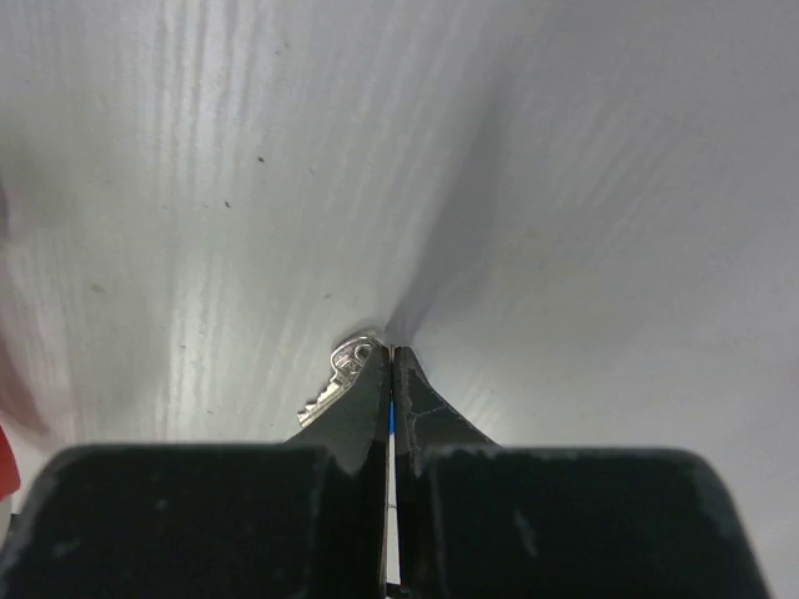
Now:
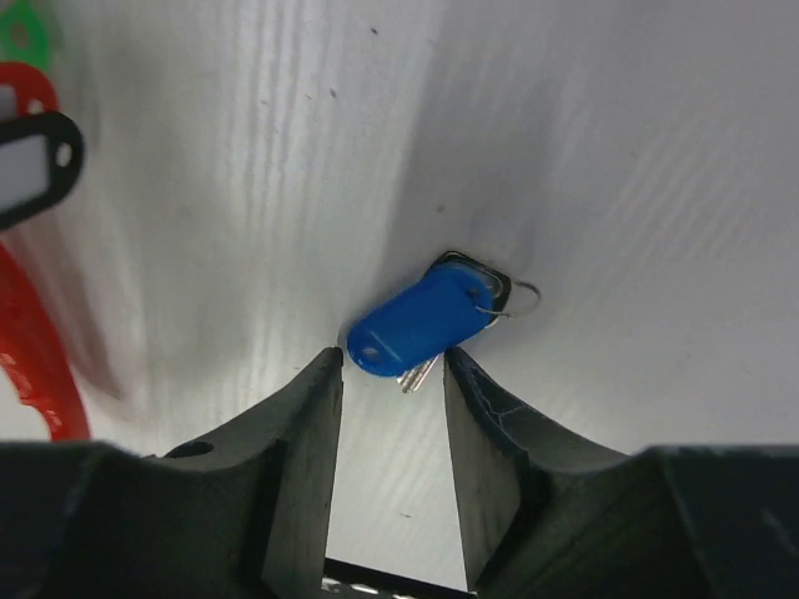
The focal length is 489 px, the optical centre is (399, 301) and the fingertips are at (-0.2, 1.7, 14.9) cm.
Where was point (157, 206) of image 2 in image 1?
[72, 283]
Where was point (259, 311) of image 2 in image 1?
[172, 367]
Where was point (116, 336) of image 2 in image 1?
[42, 384]
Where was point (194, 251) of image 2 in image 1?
[109, 319]
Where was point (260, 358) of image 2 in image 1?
[176, 402]
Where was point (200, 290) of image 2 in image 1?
[117, 349]
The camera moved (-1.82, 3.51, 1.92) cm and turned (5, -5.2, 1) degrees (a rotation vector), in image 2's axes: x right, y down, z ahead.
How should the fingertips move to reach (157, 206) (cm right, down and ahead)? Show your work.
Match in image 1: (72, 283)
Lens distortion: small
With the camera's turn undone = (72, 283) rotated by (-5, 5.2, -1) degrees = (133, 331)
Parallax in y = 331 − 206 = 125 px
Pixels from centre = 331 − 301 = 30 px
Depth = (focal length × move down − pixels from centre × move ahead) / parallax = (489 × 3.51 − 30 × 1.92) / 125 = (1716.39 − 57.6) / 125 = 1658.79 / 125 = 13.3 cm
Right of the camera = (x − centre x) × depth / focal length = (157 − 399) × 13.3 / 489 = -6.6 cm
Down from the camera = (y − centre y) × depth / focal length = (206 − 301) × 13.3 / 489 = -2.6 cm
Offset = (right, down, depth) − fingertips = (-6.6, -2.6, 13.3) − (-0.2, 1.7, 14.9) = (-6.4, -4.3, -1.6) cm
Between the fingers? no
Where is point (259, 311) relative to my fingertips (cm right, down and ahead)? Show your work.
Match in image 1: (172, 367)
Lens distortion: small
With the camera's turn undone = (172, 367) rotated by (-5, 5.2, -1) degrees = (222, 411)
Parallax in y = 411 − 311 = 100 px
Pixels from centre = 411 − 301 = 110 px
Depth = (focal length × move down − pixels from centre × move ahead) / parallax = (489 × 3.51 − 110 × 1.92) / 100 = (1716.39 − 211.2) / 100 = 1505.19 / 100 = 15.1 cm
Right of the camera = (x − centre x) × depth / focal length = (259 − 399) × 15.1 / 489 = -4.3 cm
Down from the camera = (y − centre y) × depth / focal length = (311 − 301) × 15.1 / 489 = 0.3 cm
Offset = (right, down, depth) − fingertips = (-4.3, 0.3, 15.1) − (-0.2, 1.7, 14.9) = (-4.1, -1.4, 0.2) cm
Between the fingers? maybe
